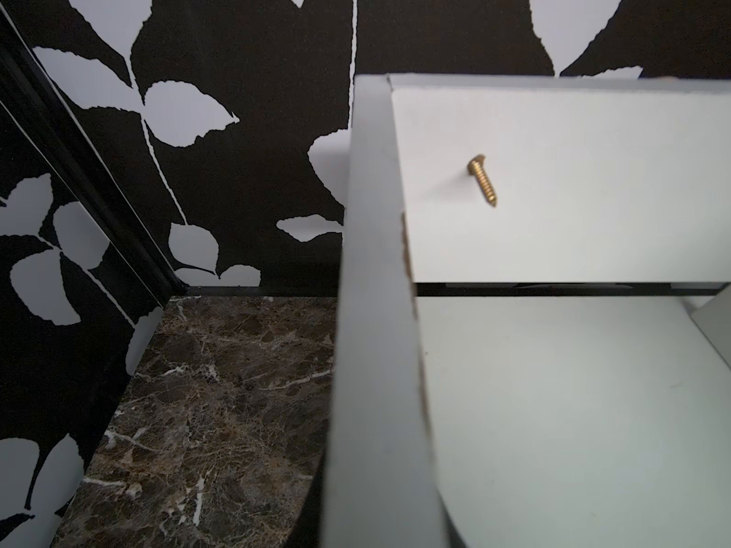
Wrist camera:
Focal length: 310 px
What's the camera's distance to the point at 318,449? Answer: 36.0 cm
depth of the point at 341,73 Answer: 29.4 cm
Of the two, the point at 262,429 and the point at 314,104, which one is farther back? Answer: the point at 262,429
Tell me the distance from the viewpoint to the point at 446,266. Answer: 13.5 cm
Please tell me the depth of the point at 215,43 as seen from the camera. Answer: 27.8 cm
Tell me the distance from the viewpoint to the point at 580,230. Answer: 12.1 cm
Tell me how far it is between the point at 341,73 and the point at 580,230. Answer: 26.4 cm
